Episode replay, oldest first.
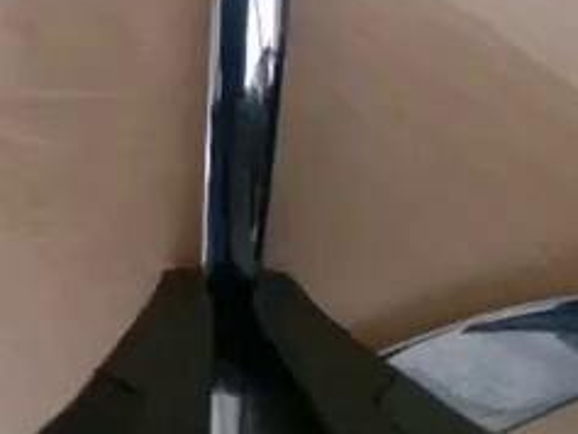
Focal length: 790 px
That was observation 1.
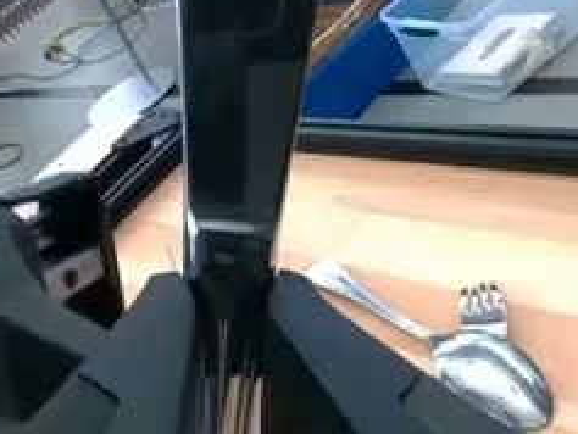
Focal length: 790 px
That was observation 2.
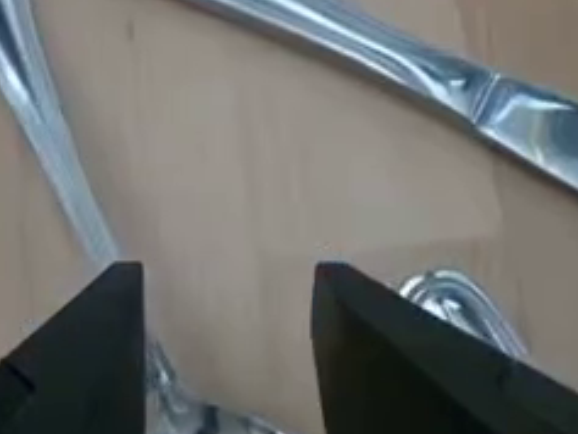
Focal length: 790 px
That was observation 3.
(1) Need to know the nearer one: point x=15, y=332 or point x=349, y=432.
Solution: point x=349, y=432
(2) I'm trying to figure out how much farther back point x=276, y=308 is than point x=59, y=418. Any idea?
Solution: 9.1 cm
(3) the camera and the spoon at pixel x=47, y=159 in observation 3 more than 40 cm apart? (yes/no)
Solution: no
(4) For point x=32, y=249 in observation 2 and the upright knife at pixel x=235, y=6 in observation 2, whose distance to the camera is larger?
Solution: point x=32, y=249 in observation 2
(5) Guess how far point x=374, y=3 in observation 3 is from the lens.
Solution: 17.2 cm
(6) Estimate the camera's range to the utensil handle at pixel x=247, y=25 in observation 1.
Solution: 9.1 cm
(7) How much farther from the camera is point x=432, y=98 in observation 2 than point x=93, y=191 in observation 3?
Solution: 225.2 cm
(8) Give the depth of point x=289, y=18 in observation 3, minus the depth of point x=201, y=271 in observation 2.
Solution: 5.8 cm
